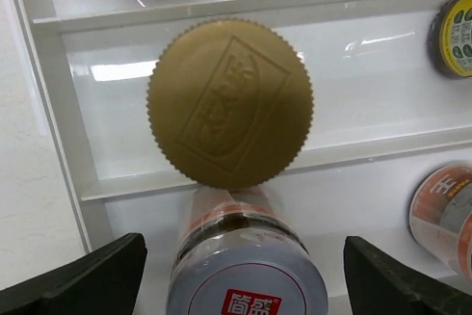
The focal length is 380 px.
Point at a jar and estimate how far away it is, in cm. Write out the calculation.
Pixel: (247, 302)
Edge pixels: (170, 282), (323, 285)
Size in pixels = sqrt((323 - 170)^2 + (285 - 282)^2) = 153 px
True size ≈ 5.6 cm
Depth = focal length * true size / size in pixels = 380 * 5.6 / 153 = 13.9 cm
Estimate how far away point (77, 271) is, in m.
0.103
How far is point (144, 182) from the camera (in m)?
0.215
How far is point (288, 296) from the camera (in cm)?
13.7
